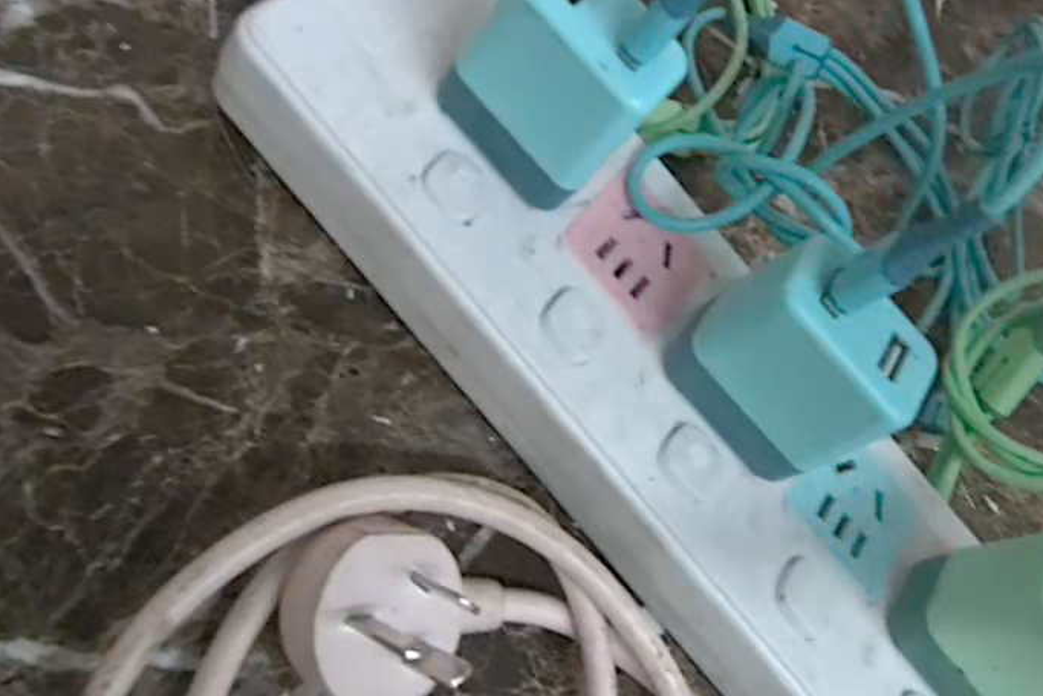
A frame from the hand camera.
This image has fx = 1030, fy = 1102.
For moving the white plug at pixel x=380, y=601 to the power strip, state the direction in the image: up or down.
up
Toward the power strip: must the white plug shift left or right in the frame?
right
Is the white plug too wide to fit in the gripper, which opens to 1in?
yes
